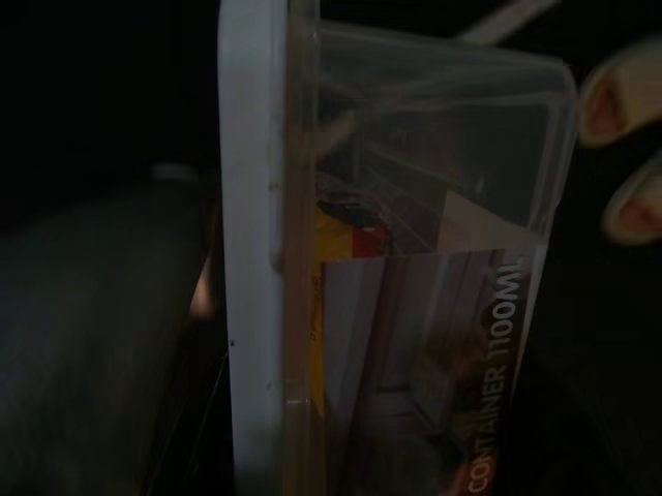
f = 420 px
How far apart are the white lid at <252, 269> and the spot at pixel <411, 459> in real space, point to point?
1.7 in

Estimate the distance from the camera to the spot at pixel <414, 292>.
2.6 in

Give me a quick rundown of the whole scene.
It's a very dark, slightly blurry view dominated by a clear plastic container turned on its side, with a white lid on the left and a printed label on the right. Something yellow and red shows through the clear wall. There's a blurry grey shape at the lower left and two pale rounded shapes with reddish ends at the right edge.

depth of the white lid at <252, 269>
2.4 in

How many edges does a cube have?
A cube has 12 edges.

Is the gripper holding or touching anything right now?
I can't tell for sure, since the frame is too dark to make out clear contact between a gripper and anything else.

For this image, is the spot at pixel <423, 473> less than 2 in away from the camera? (yes/no)
no

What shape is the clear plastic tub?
Boxy with rounded corners

